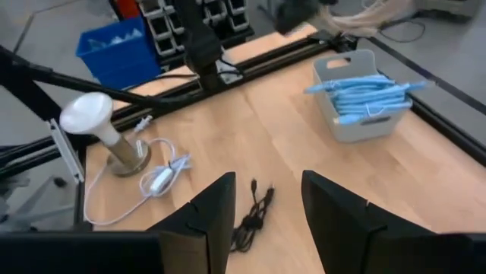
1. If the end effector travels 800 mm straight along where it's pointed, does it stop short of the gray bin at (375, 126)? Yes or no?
No
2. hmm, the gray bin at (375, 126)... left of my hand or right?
Right
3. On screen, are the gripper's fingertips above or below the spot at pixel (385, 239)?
Above
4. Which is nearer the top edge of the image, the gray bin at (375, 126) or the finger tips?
The gray bin at (375, 126)
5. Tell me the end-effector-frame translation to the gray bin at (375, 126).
Right by 237 mm; down by 85 mm; forward by 343 mm
